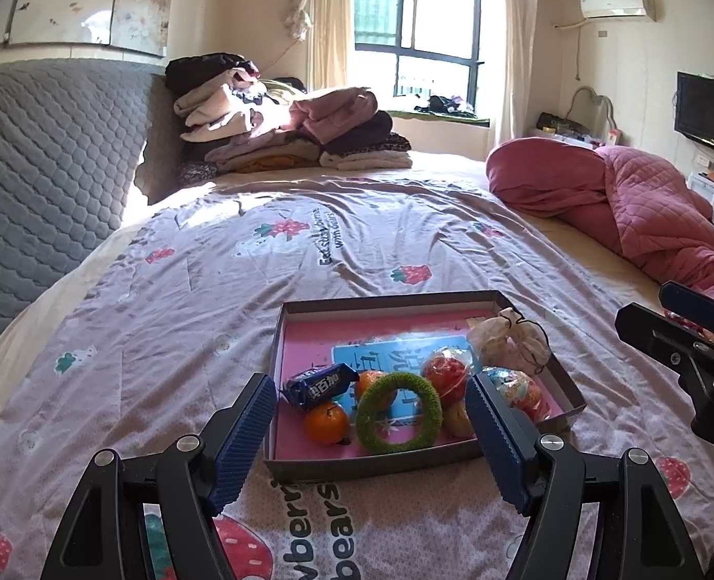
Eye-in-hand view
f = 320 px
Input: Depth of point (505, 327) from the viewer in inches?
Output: 12.7 inches
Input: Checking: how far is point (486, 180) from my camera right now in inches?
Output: 43.1 inches
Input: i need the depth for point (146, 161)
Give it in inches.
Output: 35.2 inches
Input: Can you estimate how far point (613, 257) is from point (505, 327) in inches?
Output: 23.5 inches
